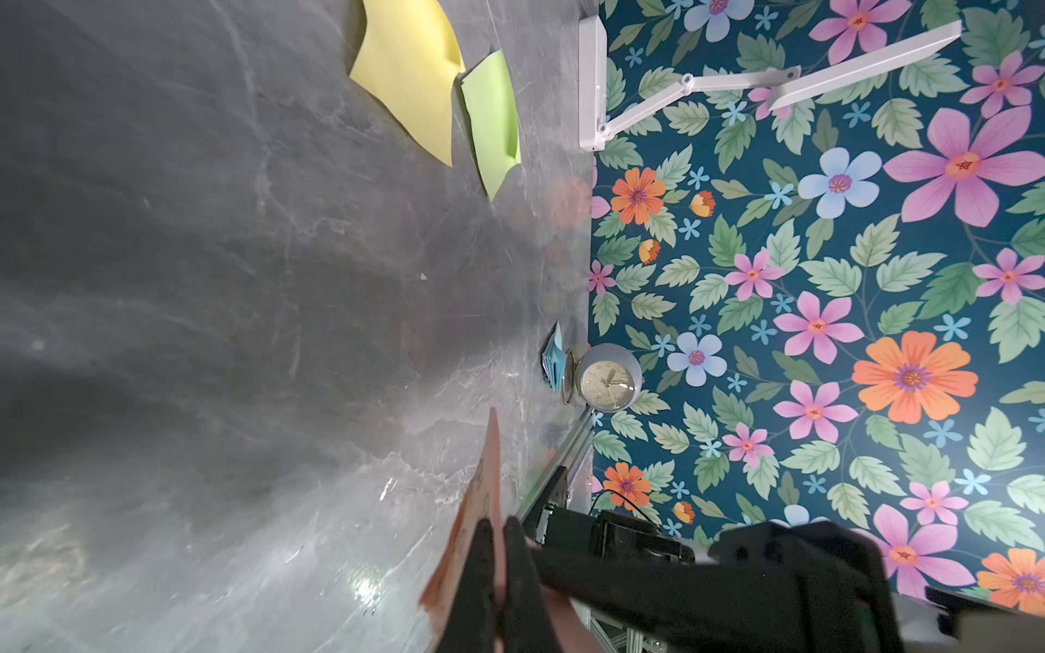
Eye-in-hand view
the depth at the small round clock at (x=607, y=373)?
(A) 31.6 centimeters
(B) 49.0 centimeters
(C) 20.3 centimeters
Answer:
B
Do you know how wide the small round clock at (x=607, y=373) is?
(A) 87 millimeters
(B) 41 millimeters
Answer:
A
